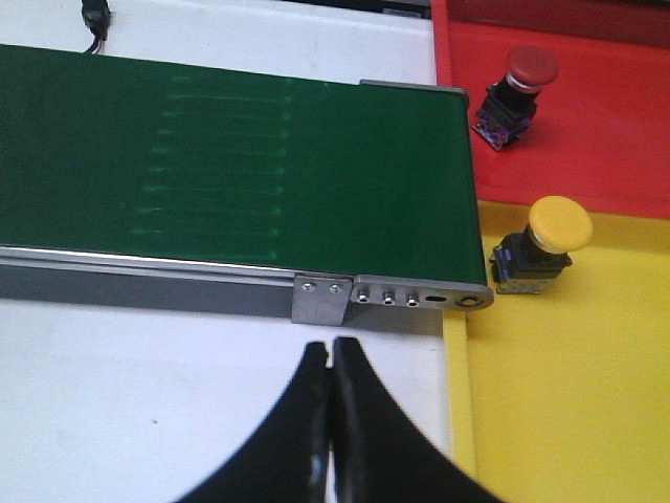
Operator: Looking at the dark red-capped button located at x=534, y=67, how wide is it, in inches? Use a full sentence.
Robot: A grasp on the dark red-capped button located at x=534, y=67 requires a jaw opening of about 1.4in.
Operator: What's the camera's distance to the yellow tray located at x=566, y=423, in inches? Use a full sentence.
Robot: The yellow tray located at x=566, y=423 lies at roughly 12.7in from the camera.
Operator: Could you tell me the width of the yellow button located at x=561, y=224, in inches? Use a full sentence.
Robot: Measured across, the yellow button located at x=561, y=224 comes to 1.4in.
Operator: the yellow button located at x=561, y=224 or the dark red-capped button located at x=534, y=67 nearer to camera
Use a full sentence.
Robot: Depth-wise, of the yellow button located at x=561, y=224 and the dark red-capped button located at x=534, y=67, the nearer is the yellow button.
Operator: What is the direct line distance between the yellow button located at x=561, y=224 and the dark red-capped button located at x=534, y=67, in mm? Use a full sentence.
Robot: The Euclidean distance from the yellow button located at x=561, y=224 to the dark red-capped button located at x=534, y=67 measures 133mm.
